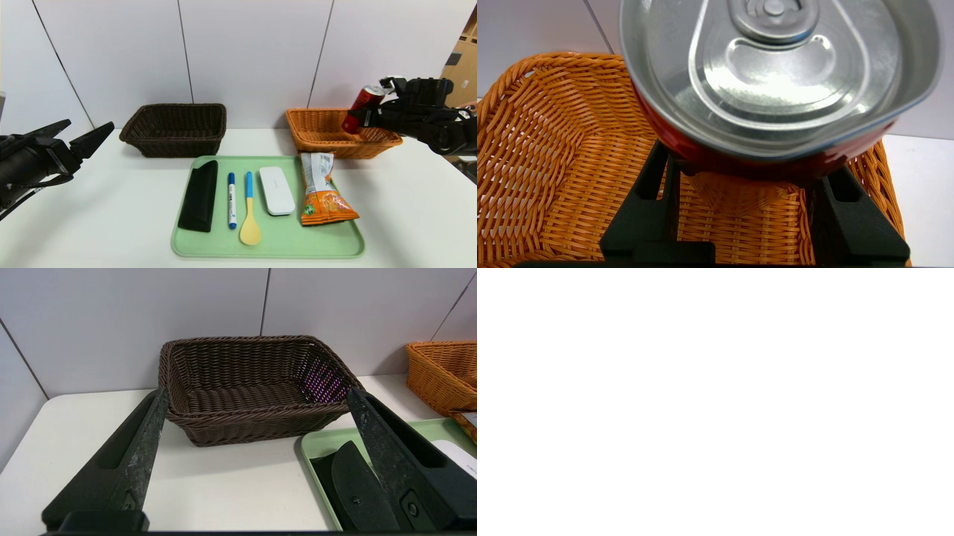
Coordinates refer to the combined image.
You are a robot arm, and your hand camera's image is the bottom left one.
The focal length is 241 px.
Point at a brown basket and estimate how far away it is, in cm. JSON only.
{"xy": [253, 387], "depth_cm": 48.7}
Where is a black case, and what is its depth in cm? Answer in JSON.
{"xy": [354, 483], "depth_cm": 30.8}
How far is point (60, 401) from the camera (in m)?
0.441
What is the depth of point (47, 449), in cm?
36.3
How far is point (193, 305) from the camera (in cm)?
39.1
